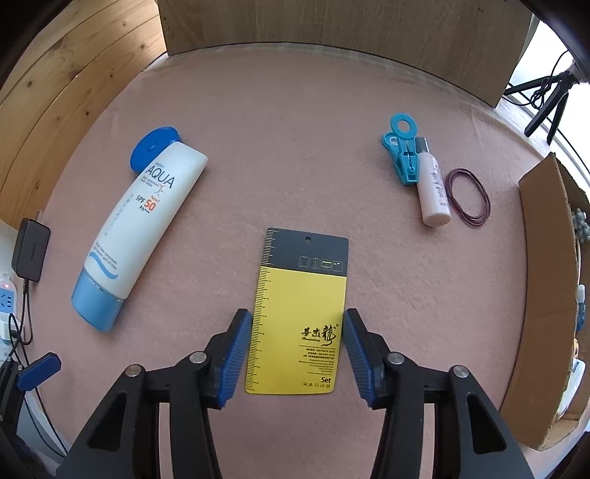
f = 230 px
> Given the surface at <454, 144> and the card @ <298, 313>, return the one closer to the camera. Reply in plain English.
Between the surface at <454, 144> and the card @ <298, 313>, the one that comes first in depth is the card @ <298, 313>.
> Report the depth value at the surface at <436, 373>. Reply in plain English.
The surface at <436, 373> has a depth from the camera of 3 inches.
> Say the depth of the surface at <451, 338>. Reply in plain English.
The depth at the surface at <451, 338> is 5 inches.
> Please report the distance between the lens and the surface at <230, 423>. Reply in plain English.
Relative to the camera, the surface at <230, 423> sits at a depth of 4 inches.
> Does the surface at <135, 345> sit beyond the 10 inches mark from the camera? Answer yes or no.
No
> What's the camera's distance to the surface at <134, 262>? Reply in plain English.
The surface at <134, 262> is at a depth of 5 inches.
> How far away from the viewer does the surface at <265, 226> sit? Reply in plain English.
From where the picture was taken, the surface at <265, 226> is about 5 inches away.
